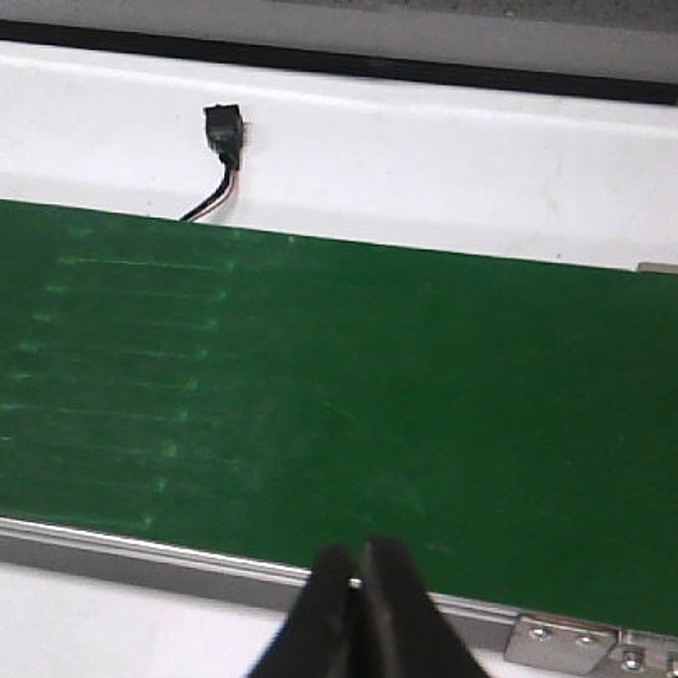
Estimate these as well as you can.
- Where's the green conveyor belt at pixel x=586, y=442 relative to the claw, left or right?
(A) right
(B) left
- (A)
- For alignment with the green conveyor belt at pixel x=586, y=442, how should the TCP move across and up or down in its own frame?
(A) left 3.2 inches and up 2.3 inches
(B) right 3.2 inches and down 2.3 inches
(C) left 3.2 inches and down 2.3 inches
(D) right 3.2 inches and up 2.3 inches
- (B)
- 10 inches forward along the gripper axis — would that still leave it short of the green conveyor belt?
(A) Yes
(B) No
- (B)
